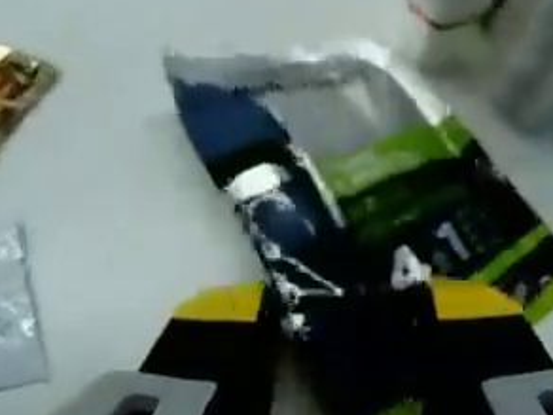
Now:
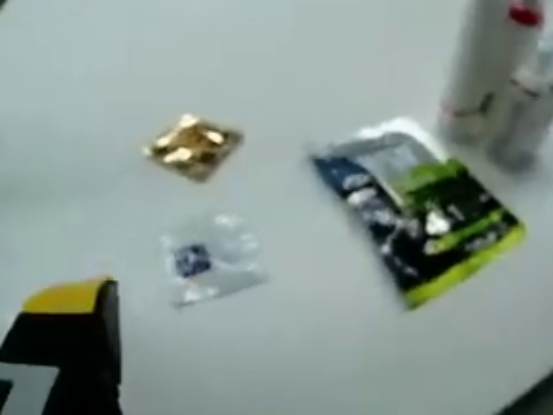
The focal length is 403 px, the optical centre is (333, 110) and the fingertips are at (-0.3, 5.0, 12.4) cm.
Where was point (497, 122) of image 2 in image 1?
[515, 46]
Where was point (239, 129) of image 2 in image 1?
[58, 63]
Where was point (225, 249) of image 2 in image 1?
out of view
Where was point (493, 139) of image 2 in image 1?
[509, 77]
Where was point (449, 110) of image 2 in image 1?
[425, 17]
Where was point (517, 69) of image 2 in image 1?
out of view
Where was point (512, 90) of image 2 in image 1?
out of view
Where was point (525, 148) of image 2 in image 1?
out of view
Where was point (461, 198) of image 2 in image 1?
[464, 206]
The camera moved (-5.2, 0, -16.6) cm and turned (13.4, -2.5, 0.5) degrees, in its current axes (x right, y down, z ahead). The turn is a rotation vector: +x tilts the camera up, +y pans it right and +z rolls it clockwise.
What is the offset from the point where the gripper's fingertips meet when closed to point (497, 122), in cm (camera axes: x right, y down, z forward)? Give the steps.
Match in image 1: (515, 46)
Lens distortion: noticeable, but triangulation still works here
Corrected for the turn = (515, 46) rotated by (-13.4, 2.5, -0.5) degrees = (535, 139)
Parallax in x = 535 − 497 = 38 px
Pixels from centre = 535 − 333 = 202 px
Depth = (focal length × move right − pixels from centre × move ahead) / parallax = (403 × (-5.2) − 202 × (-16.6)) / 38 = (-2095.6 − (-3353.2)) / 38 = 1257.6 / 38 = 33.1 cm
Right of the camera ≈ 14.3 cm
Down from the camera ≈ 1.0 cm
Offset = (right, down, depth) − fingertips = (14.3, 1.0, 33.1) − (-0.3, 5.0, 12.4) = (14.6, -4.0, 20.7) cm
Between the fingers? no
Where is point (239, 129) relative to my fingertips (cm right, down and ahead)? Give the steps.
Match in image 1: (58, 63)
Lens distortion: too large to triangulate
Depth ≈ 34.9 cm
Right of the camera ≈ -8.3 cm
Down from the camera ≈ 1.7 cm
Offset = (right, down, depth) − fingertips = (-8.3, 1.7, 34.9) − (-0.3, 5.0, 12.4) = (-8.0, -3.3, 22.5) cm
Between the fingers? no
